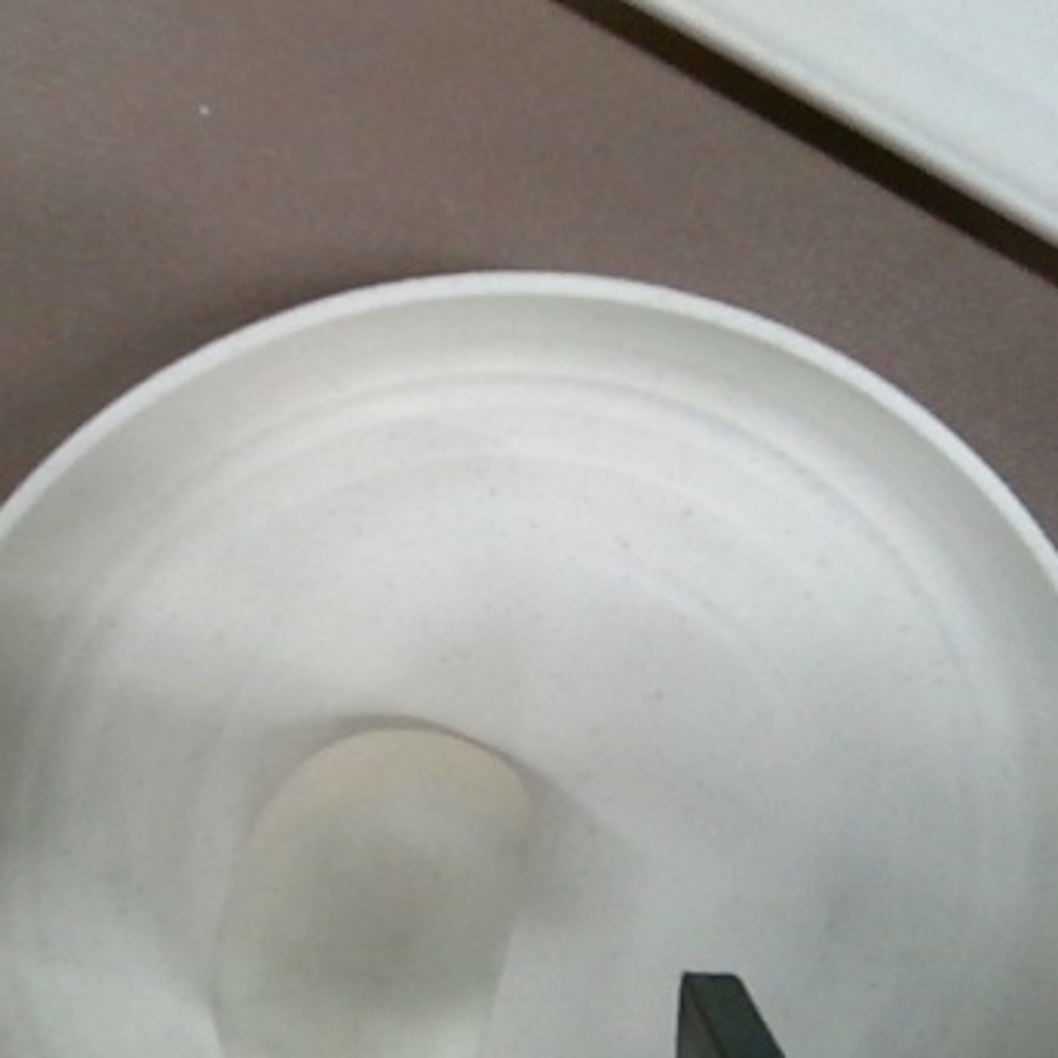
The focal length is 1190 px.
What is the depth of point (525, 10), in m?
0.178
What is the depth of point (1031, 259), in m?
0.186
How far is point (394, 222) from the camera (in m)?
0.184
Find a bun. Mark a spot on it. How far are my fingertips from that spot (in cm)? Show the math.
Where the fingertips would meet: at (327, 1042), depth ≈ 16.4 cm
Bun: at (369, 943), depth ≈ 18.8 cm
Forward = object depth − fingertip depth = 18.8 − 16.4 = 2.4 cm
Right of the fingertips ≈ 0.5 cm
Down from the fingertips ≈ -0.7 cm
Straight-line distance = √(forward² + right² + down²) = √(2.4² + 0.5² + (-0.7)²) = 2.5 cm
